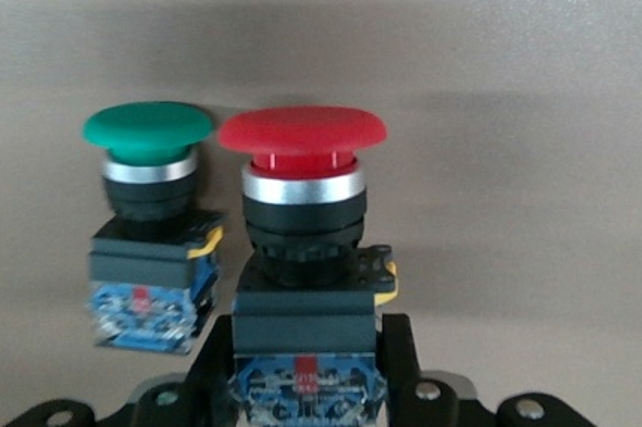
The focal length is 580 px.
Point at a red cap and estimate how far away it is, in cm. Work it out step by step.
Location: (294, 142)
Opposite edges: (220, 142), (378, 142)
Span in the image = 378 − 220 = 158 px
Physical span ≈ 3.8 cm
Depth = focal length × physical span ÷ span in the image = 580 × 3.8 ÷ 158 = 13.9 cm
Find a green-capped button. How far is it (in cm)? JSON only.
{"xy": [142, 132], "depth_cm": 17.5}
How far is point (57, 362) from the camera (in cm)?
22.4
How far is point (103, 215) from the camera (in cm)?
20.9
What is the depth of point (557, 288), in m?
0.20
